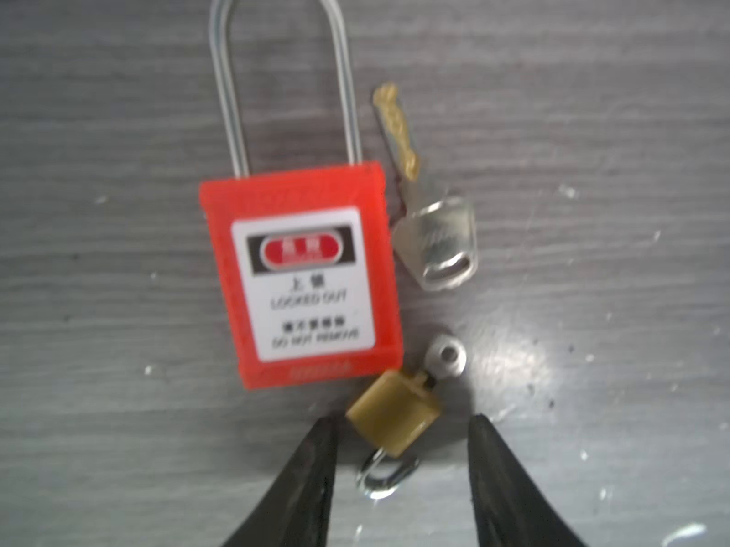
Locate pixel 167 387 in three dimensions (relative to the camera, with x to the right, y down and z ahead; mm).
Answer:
(-59, 32, 102)

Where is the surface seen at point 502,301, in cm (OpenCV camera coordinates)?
(4.2, 0.8, 8.8)

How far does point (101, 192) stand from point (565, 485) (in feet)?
0.541

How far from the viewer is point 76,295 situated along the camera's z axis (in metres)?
0.097

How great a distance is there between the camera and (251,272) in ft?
0.230

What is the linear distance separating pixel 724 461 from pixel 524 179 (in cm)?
12.0

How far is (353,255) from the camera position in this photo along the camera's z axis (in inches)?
2.66

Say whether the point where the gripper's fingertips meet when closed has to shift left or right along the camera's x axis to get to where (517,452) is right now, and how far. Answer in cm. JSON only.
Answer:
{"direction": "right", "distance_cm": 4.1}

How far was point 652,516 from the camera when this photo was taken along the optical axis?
102 millimetres

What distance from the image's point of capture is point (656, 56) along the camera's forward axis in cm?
7.0

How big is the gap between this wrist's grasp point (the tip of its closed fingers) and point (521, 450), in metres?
0.043

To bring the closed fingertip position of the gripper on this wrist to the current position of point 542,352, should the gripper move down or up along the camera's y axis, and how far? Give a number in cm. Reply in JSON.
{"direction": "up", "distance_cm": 2.4}

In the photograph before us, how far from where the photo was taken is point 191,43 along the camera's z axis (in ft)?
0.259

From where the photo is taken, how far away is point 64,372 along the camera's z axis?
0.336 ft

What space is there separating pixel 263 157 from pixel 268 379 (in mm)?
53

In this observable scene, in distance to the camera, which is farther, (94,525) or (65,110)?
(94,525)

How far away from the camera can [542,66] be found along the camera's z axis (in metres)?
0.073

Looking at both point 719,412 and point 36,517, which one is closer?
point 719,412

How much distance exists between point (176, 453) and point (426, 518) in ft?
0.279

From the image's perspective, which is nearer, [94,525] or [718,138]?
[718,138]

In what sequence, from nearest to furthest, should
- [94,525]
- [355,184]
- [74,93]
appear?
[355,184] < [74,93] < [94,525]

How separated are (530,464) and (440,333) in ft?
0.181

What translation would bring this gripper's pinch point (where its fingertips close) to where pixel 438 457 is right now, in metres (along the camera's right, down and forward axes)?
(0.014, 0.010, 0.006)

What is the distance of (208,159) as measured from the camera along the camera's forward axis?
0.279ft

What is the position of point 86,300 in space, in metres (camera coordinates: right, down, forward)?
(-0.077, 0.007, 0.097)

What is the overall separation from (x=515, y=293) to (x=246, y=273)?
0.239ft

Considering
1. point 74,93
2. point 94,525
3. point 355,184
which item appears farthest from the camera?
point 94,525
